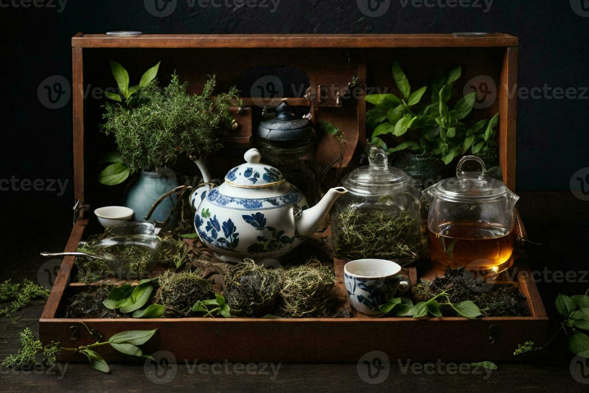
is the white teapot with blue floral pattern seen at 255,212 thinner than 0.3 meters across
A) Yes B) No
A) Yes
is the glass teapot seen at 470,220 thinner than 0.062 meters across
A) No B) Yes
A) No
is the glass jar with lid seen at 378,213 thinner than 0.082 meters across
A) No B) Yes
A) No
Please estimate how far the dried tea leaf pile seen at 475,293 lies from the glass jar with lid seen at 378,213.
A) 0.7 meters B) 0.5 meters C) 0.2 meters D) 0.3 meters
C) 0.2 meters
